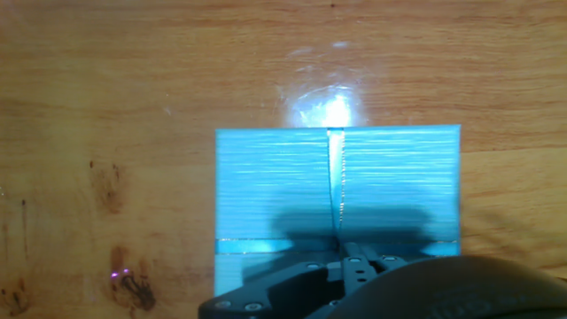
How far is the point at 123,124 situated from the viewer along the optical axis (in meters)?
0.33

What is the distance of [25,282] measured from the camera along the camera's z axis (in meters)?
0.33

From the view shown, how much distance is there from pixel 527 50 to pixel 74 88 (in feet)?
1.20

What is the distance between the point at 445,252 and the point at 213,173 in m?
0.18

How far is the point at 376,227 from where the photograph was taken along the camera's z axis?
243 millimetres

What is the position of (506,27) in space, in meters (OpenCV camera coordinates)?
(0.171, -0.105, 0.317)

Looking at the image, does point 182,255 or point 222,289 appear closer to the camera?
point 222,289

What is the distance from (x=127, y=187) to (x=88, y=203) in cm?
3.5

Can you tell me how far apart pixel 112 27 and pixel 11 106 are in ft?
0.35

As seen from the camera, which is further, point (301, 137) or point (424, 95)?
point (424, 95)

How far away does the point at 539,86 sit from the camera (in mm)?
315

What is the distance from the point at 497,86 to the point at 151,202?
0.29 m

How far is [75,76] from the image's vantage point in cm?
33.3

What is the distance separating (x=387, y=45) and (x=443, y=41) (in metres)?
0.04

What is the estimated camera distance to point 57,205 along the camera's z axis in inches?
13.08

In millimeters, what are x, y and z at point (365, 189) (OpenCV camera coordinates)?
(46, 17, 244)

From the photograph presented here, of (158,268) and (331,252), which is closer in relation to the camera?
(331,252)

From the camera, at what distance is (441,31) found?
32.0cm

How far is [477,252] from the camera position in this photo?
317mm

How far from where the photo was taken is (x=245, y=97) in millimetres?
327

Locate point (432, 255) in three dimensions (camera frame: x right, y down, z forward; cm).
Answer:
(8.7, 5.7, 24.2)
